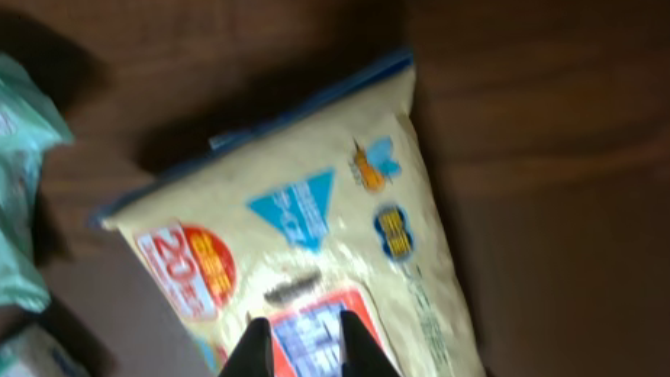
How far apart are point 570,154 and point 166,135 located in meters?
0.18

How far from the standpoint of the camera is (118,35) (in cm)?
19.5

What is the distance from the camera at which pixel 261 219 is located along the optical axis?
0.17 meters

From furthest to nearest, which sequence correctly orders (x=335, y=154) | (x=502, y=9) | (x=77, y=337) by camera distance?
1. (x=77, y=337)
2. (x=502, y=9)
3. (x=335, y=154)

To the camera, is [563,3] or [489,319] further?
[489,319]

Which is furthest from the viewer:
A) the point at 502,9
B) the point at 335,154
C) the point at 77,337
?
the point at 77,337

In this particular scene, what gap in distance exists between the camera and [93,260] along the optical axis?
216 mm

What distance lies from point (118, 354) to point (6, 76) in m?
0.14

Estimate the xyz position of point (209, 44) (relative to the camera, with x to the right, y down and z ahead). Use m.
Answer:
(-0.054, -0.062, 0.198)

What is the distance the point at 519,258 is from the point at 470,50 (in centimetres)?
9.7

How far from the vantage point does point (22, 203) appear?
198mm

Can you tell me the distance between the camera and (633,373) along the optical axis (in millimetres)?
237

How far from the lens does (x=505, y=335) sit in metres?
0.23

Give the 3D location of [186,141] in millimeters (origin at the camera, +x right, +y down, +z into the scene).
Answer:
(-67, -21, 206)

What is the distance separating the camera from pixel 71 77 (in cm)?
19.8

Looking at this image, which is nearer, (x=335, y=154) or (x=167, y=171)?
(x=335, y=154)

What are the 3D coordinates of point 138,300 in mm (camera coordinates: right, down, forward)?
(-96, 55, 221)

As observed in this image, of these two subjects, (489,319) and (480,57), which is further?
(489,319)

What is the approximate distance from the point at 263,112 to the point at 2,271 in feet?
0.43

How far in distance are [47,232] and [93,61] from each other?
0.277 ft

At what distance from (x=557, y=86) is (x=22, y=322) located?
0.27 metres

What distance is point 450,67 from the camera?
20.5 centimetres

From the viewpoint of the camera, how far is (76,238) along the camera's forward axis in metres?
0.21
